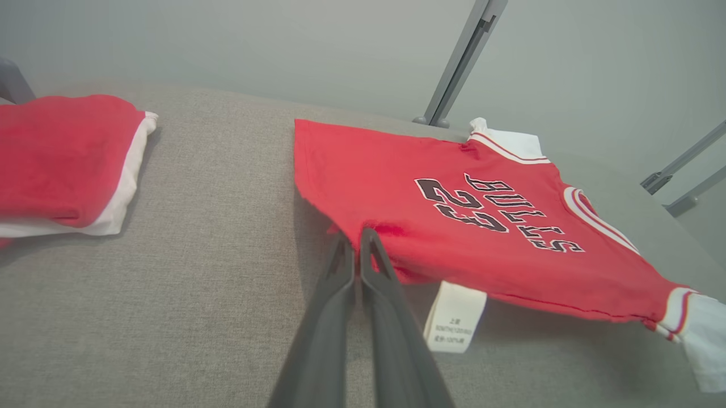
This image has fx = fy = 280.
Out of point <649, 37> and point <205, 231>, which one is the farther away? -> Point <649, 37>
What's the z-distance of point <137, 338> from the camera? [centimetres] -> 18.3 cm
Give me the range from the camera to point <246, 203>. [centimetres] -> 26.5 cm
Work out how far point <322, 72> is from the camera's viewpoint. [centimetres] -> 63.7 cm
